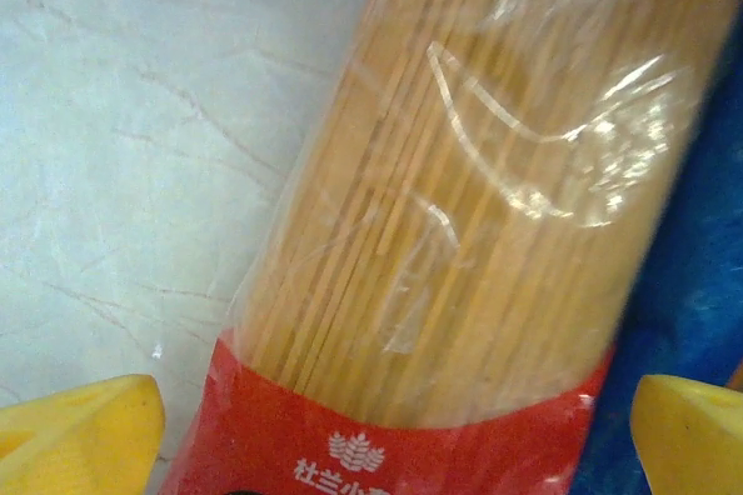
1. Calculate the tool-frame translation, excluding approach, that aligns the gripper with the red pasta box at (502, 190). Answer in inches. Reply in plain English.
The in-plane displacement from the gripper axis to the red pasta box at (502, 190) amounts to 0.8 inches to the right and 1.4 inches up.
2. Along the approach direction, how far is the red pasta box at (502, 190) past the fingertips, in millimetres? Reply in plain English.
The along-axis distance from the fingertips to the red pasta box at (502, 190) works out to 19 millimetres.
